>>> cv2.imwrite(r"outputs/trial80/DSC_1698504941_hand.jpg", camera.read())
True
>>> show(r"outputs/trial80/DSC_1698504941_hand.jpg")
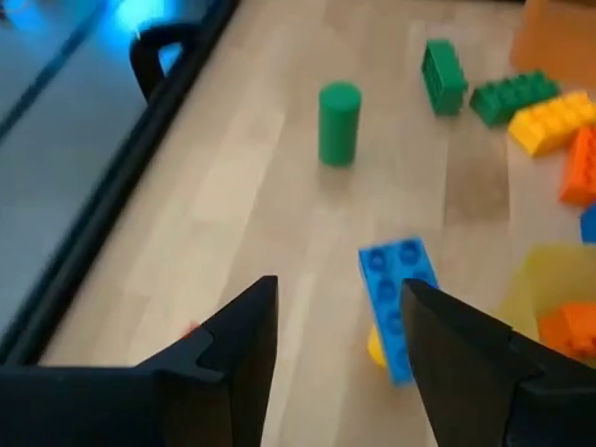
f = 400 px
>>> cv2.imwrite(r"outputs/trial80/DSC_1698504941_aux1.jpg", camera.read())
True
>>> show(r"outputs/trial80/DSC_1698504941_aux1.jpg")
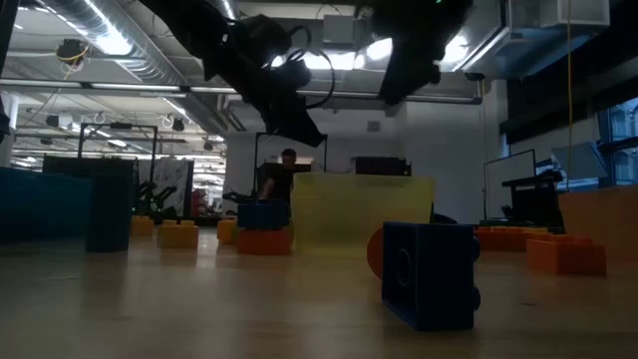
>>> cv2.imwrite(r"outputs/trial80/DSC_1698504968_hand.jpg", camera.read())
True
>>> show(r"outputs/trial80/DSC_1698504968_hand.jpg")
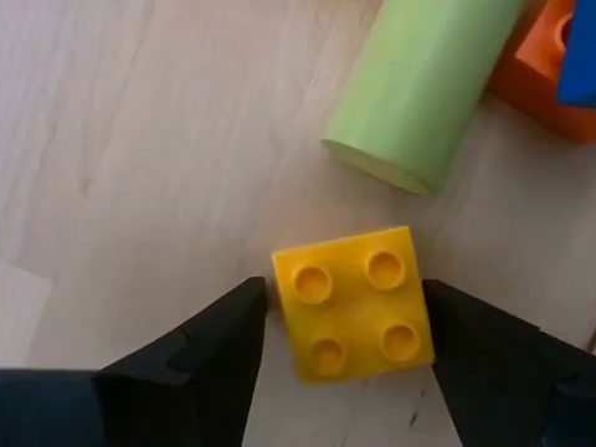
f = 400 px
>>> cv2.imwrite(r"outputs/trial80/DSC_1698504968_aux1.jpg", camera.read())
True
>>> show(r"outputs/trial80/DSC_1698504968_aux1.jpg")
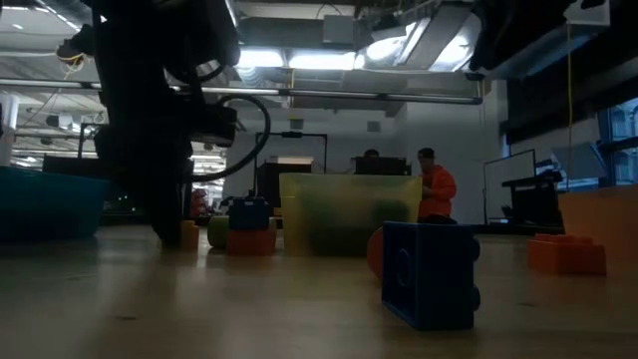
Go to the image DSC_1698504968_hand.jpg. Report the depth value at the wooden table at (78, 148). 10.8 cm
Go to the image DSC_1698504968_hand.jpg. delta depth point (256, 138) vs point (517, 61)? 2.0 cm
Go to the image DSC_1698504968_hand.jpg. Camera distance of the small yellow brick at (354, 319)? 8.8 cm
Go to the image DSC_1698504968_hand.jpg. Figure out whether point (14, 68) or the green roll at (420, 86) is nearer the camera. the green roll at (420, 86)
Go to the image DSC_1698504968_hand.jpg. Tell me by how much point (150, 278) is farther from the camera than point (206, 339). 4.1 cm
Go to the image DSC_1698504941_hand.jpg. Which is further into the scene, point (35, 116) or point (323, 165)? point (35, 116)
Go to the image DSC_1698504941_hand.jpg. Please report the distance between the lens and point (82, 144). 157.8 cm
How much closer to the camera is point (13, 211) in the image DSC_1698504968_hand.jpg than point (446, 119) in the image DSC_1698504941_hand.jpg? 24.6 cm
